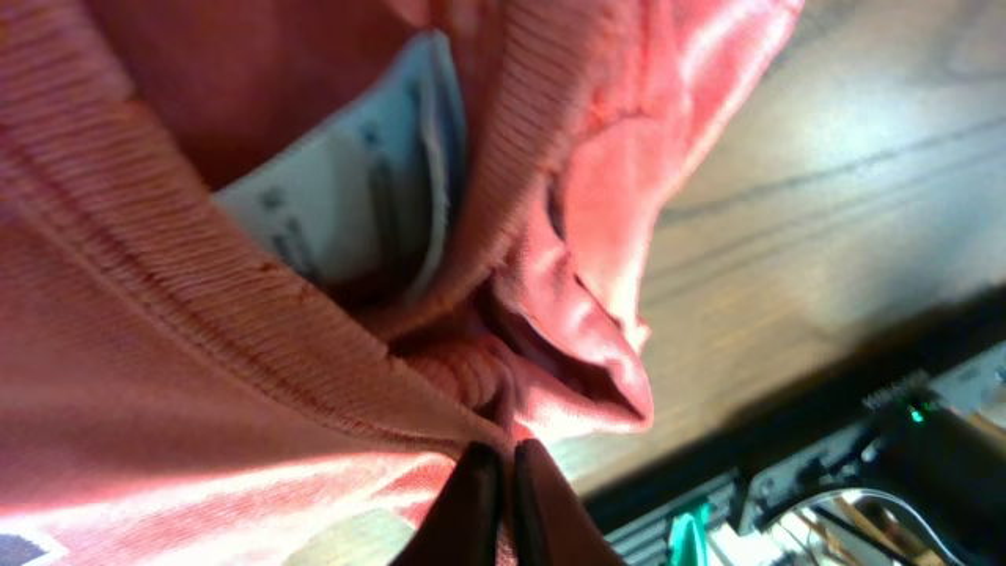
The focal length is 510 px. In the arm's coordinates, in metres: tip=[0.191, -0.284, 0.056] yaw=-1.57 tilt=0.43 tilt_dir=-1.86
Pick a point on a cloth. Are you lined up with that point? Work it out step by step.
Cloth: at (231, 409)
Going straight down, the gripper lands at: (428, 319)
Error right in the picture: about -0.047 m
Error up in the picture: about -0.003 m
Picture right, in the arm's axes = (cos(yaw), sin(yaw)) = (cos(-1.57), sin(-1.57)) = (0.001, -1.000)
Picture up, in the arm's axes = (-sin(yaw), cos(yaw)) = (1.000, 0.001)
Move = error right * picture right + error up * picture up = -0.047 * (0.001, -1.000) + (-0.003) * (1.000, 0.001) = (-0.003, 0.047) m
New position = tip + move = (0.191, -0.284) + (-0.003, 0.047) = (0.188, -0.237) m
Distance to move = sqrt((-0.003)^2 + 0.047^2) = 0.047 m
Lined up (within 0.02 m)? 0.047 >= 0.02, so no
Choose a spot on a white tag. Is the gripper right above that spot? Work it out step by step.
White tag: at (343, 205)
Going straight down, the gripper lands at: (428, 319)
Error right in the picture: about -0.015 m
Error up in the picture: about 0.030 m
Picture right, in the arm's axes = (cos(yaw), sin(yaw)) = (cos(-1.57), sin(-1.57)) = (0.001, -1.000)
Picture up, in the arm's axes = (-sin(yaw), cos(yaw)) = (1.000, 0.001)
Move = error right * picture right + error up * picture up = -0.015 * (0.001, -1.000) + 0.030 * (1.000, 0.001) = (0.030, 0.015) m
New position = tip + move = (0.191, -0.284) + (0.030, 0.015) = (0.221, -0.269) m
Distance to move = sqrt(0.030^2 + 0.015^2) = 0.034 m
Lined up (within 0.02 m)? 0.034 >= 0.02, so no
